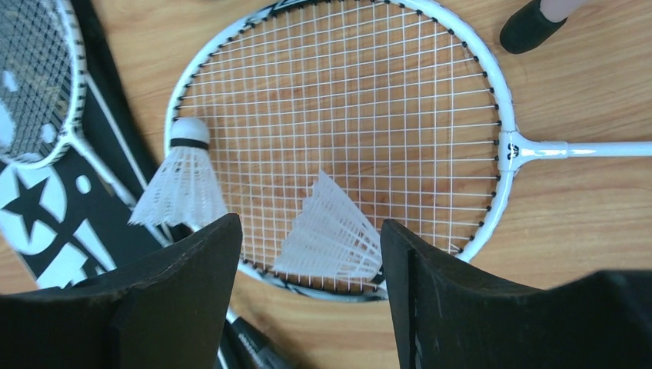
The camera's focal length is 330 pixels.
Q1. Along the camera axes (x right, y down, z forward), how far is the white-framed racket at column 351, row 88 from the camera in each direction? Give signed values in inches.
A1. (0.7, -2.3, 8.1)

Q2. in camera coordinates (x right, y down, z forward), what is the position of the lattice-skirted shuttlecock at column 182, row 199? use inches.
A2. (-3.5, 0.4, 8.3)

